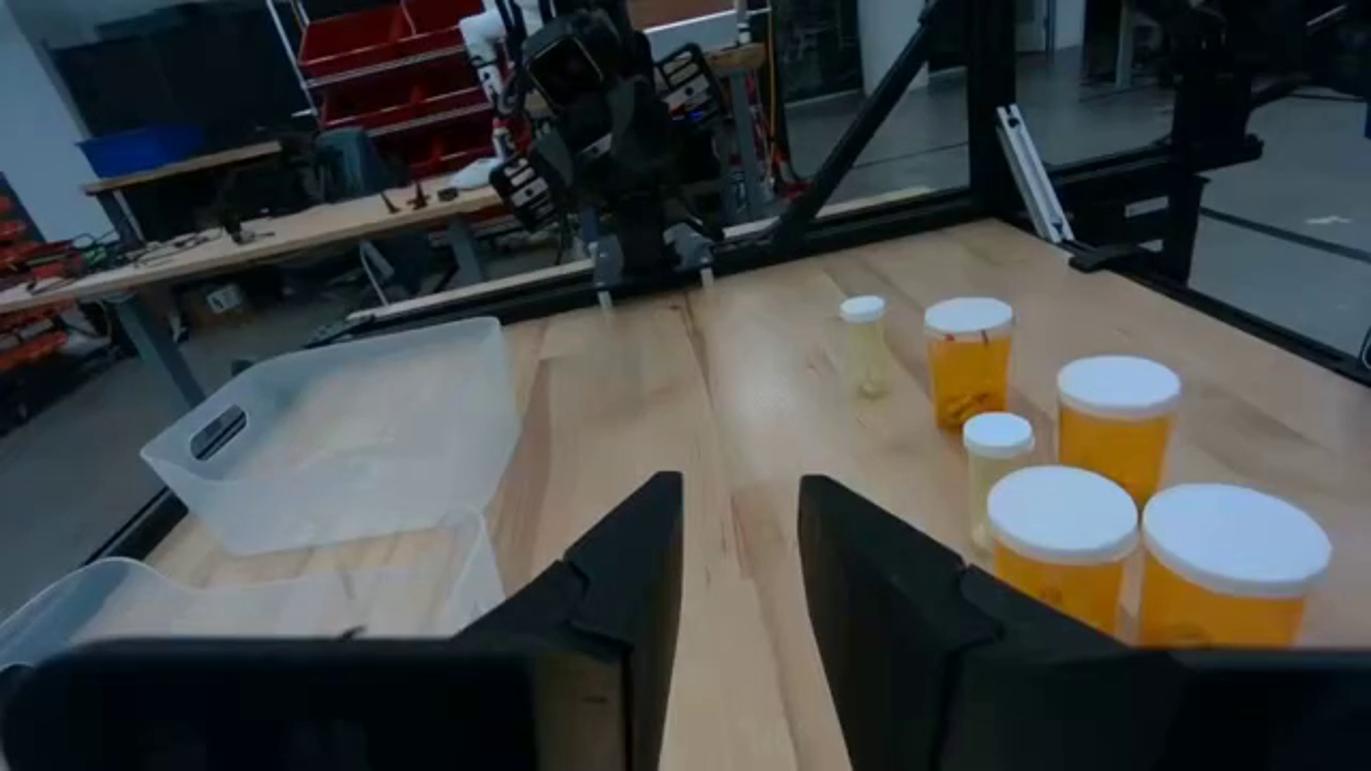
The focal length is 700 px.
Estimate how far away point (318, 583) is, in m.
0.374
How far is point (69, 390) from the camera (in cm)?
390.8
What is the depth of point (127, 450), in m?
2.982
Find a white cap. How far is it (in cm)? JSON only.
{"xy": [1230, 536], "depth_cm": 20.9}
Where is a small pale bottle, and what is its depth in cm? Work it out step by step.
Position in the image: (864, 309)
Endpoints: (861, 296), (869, 396)
Span in the image = √((869 - 861)² + (396 - 296)²) = 100 px
Real span ≈ 6.5 cm
Distance = focal length · real span / span in the image = 700 · 6.5 / 100 = 45.5 cm
